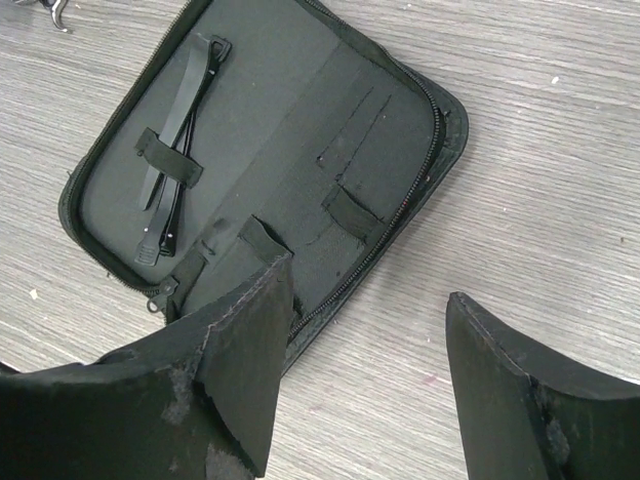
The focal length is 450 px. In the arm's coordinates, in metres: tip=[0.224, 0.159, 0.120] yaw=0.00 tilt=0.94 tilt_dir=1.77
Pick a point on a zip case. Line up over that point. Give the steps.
Zip case: pixel (278, 148)
Spot straight below the gripper: (417, 282)
Offset right in the image: about -0.082 m
Offset up in the image: about 0.079 m
Image right, in the arm's axes = (cos(yaw), sin(yaw)) = (cos(0.00), sin(0.00)) = (1.000, 0.000)
Image up, in the arm's axes = (-sin(yaw), cos(yaw)) = (0.000, 1.000)
Move = offset right * image right + offset up * image up = -0.082 * (1.000, 0.000) + 0.079 * (0.000, 1.000) = (-0.082, 0.079) m
Goal = tip + move = (0.224, 0.159) + (-0.082, 0.079) = (0.142, 0.238) m
Distance to move = sqrt((-0.082)^2 + 0.079^2) = 0.114 m
Lined up already (within 0.02 m)? 0.114 >= 0.02, so no
